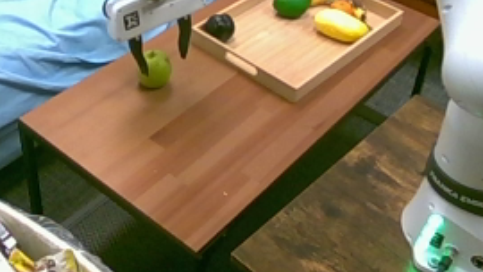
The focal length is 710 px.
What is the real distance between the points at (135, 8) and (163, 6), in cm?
6.1
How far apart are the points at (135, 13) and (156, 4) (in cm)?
4.6
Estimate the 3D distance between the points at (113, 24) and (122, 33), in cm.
2.6
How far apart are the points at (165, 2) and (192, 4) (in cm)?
6.0
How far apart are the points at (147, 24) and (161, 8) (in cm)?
4.0
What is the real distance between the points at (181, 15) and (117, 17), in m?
0.139
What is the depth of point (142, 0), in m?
1.292
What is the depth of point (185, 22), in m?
1.372
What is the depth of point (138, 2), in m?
1.290
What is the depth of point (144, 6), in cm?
130.2
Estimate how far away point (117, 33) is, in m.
1.290
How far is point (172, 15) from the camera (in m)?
1.340
